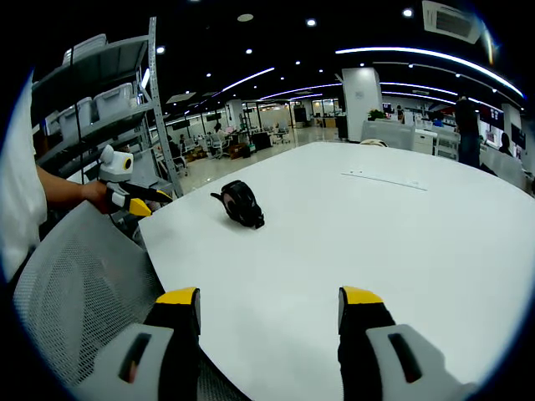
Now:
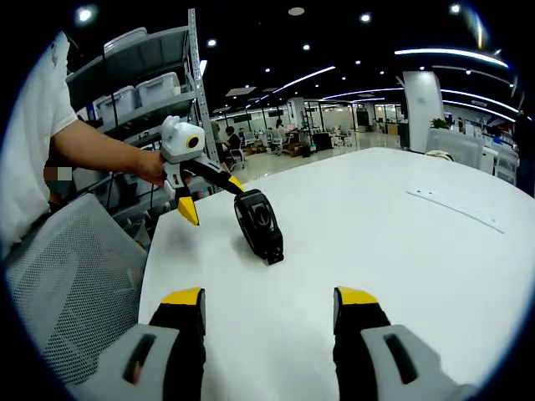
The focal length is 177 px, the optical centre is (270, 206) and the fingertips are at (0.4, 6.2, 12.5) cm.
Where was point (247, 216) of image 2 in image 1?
[236, 198]
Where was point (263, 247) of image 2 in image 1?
[250, 220]
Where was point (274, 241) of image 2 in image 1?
[257, 213]
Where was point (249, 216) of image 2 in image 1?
[238, 197]
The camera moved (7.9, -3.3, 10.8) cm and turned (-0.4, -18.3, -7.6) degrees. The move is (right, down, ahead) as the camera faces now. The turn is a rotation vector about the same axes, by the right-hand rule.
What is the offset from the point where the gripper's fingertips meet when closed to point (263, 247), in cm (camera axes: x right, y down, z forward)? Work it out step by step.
In image 1: (250, 220)
Lens distortion: small
Corrected for the turn = (250, 220) rotated by (0.4, 18.3, 7.6) degrees = (305, 220)
Shift in x = 305 - 263 = 42 px
Pixels from centre = 305 - 270 = 35 px
Depth = (focal length * move right - pixels from centre * move ahead) / shift = (177 * 7.9 - 35 * 10.8) / 42 = (1398.3 - 378) / 42 = 1020.3 / 42 = 24.3 cm
Right of the camera = (x - centre x) * depth / focal length = (263 - 270) * 24.3 / 177 = -1.0 cm
Down from the camera = (y - centre y) * depth / focal length = (247 - 206) * 24.3 / 177 = 5.6 cm
From the fingertips = (right, down, depth) - fingertips = (-1.0, 5.6, 24.3) - (0.4, 6.2, 12.5) = (-1.4, -0.6, 11.8) cm
Between the fingers? no
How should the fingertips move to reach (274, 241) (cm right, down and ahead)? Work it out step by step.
In image 1: (257, 213)
Lens distortion: small
Corrected for the turn = (257, 213) rotated by (0.4, 18.3, 7.6) degrees = (314, 214)
Shift in x = 314 - 274 = 40 px
Pixels from centre = 314 - 270 = 44 px
Depth = (focal length * move right - pixels from centre * move ahead) / shift = (177 * 7.9 - 44 * 10.8) / 40 = (1398.3 - 475.2) / 40 = 923.1 / 40 = 23.1 cm
Right of the camera ~ 0.6 cm
Down from the camera ~ 4.7 cm
From the fingertips = (right, down, depth) - fingertips = (0.6, 4.7, 23.1) - (0.4, 6.2, 12.5) = (0.2, -1.5, 10.6) cm
Between the fingers? no
